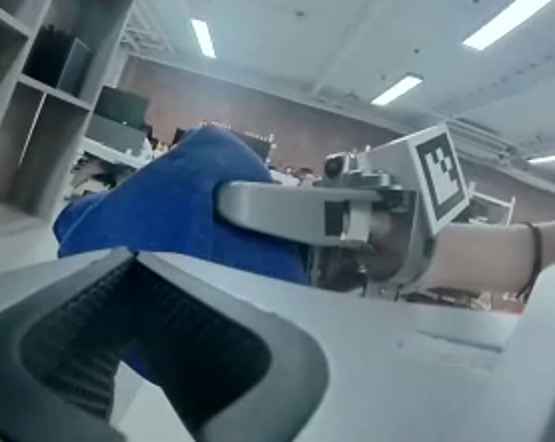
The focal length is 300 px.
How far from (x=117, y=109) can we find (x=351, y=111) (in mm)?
3823

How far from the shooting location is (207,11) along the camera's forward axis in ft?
10.747

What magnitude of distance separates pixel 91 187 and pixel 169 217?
345.3 cm

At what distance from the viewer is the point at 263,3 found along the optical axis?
9.708 ft

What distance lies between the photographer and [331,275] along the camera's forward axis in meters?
0.247

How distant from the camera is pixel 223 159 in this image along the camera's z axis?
0.196 meters

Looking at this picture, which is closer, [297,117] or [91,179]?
[91,179]

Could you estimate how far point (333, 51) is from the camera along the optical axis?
3.788 meters

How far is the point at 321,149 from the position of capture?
5.081 m

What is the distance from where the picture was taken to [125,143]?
2510mm

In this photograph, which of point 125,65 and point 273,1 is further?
point 125,65

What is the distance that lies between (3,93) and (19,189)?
0.340m

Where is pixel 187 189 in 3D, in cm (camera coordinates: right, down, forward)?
(-5.1, -1.7, 17.5)

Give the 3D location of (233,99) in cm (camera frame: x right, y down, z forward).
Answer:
(-62.3, -196.4, 477.9)

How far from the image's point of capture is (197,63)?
454.6cm

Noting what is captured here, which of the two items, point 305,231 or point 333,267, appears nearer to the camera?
point 305,231

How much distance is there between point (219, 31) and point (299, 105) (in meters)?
1.820
